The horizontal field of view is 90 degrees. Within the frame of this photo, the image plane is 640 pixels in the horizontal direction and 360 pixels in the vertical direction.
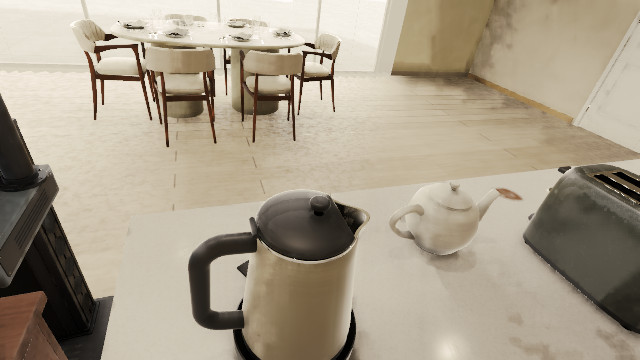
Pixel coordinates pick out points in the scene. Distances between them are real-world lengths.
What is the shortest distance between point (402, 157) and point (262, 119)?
1.470m

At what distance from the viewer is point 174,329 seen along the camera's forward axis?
1.532 ft

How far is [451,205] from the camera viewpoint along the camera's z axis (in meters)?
0.595

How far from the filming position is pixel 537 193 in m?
0.906

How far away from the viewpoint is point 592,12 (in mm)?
4008

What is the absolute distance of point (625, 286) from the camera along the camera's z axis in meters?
0.540

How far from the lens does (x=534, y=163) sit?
125.34 inches

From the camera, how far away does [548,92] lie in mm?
4602

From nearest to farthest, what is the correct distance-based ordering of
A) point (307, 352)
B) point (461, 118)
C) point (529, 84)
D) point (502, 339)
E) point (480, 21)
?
point (307, 352) < point (502, 339) < point (461, 118) < point (529, 84) < point (480, 21)

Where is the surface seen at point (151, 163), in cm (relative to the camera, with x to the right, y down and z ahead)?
(-127.7, -12.5, 243.7)

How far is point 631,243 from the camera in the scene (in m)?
0.527

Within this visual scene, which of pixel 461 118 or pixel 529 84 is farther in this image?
pixel 529 84

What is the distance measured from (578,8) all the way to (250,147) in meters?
4.590

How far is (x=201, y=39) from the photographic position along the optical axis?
2759 millimetres

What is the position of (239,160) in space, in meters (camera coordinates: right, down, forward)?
(-0.654, -0.159, 2.614)

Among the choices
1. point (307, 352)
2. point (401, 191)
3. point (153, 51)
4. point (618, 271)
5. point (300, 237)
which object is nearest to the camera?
point (300, 237)

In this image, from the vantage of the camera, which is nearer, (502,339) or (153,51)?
(502,339)

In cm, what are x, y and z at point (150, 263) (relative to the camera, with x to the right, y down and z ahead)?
(-29.5, 14.5, 55.9)

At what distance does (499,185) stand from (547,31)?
196.24 inches

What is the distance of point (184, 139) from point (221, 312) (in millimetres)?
2656

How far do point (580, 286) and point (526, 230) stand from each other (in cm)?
14.3

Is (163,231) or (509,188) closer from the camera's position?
(163,231)

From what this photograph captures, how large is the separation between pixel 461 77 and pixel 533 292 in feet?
19.945
